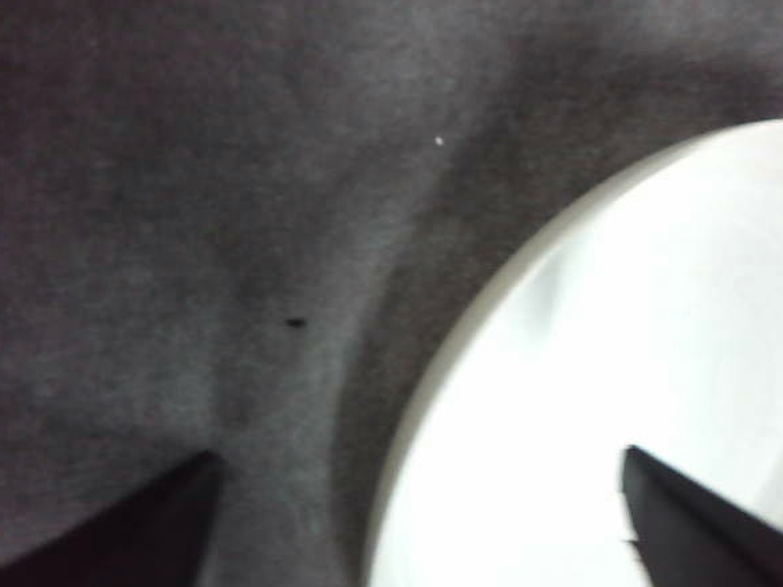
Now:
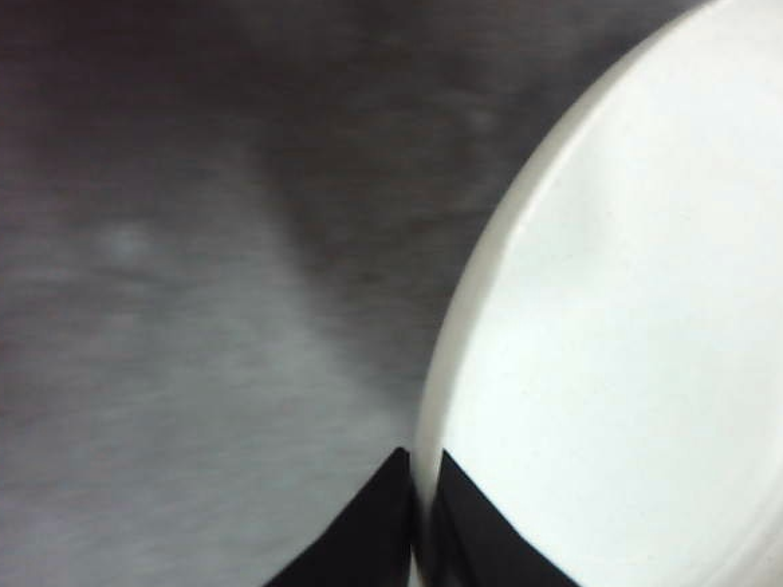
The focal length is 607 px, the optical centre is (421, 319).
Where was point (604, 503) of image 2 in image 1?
out of view
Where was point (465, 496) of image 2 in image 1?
on the gripper
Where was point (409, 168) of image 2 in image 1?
out of view
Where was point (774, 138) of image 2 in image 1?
out of view
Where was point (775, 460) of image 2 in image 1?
out of view
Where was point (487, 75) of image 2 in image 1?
out of view
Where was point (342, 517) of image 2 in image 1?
on the gripper
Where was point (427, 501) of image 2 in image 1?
on the gripper
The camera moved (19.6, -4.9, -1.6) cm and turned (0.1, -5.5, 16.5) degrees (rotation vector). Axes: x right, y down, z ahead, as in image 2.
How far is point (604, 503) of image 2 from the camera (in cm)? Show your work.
Match in image 1: out of view, so can't triangulate
Estimated depth ≈ 14.7 cm
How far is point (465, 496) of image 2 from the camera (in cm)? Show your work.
Match in image 1: it moves with the camera, so can't triangulate
Estimated depth ≈ 9.9 cm
